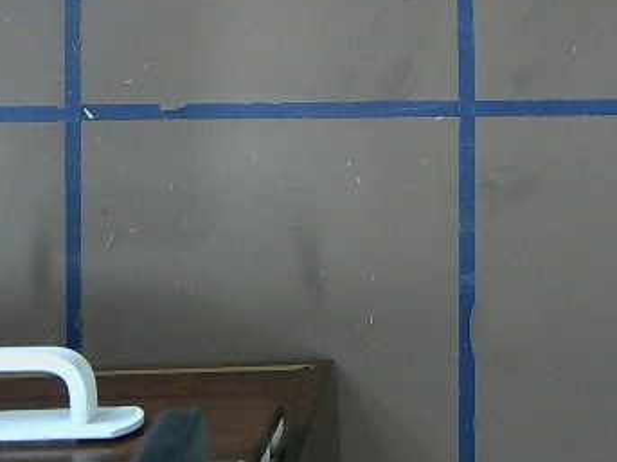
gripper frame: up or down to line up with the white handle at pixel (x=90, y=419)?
Down.
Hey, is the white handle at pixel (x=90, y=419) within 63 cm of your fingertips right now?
Yes.
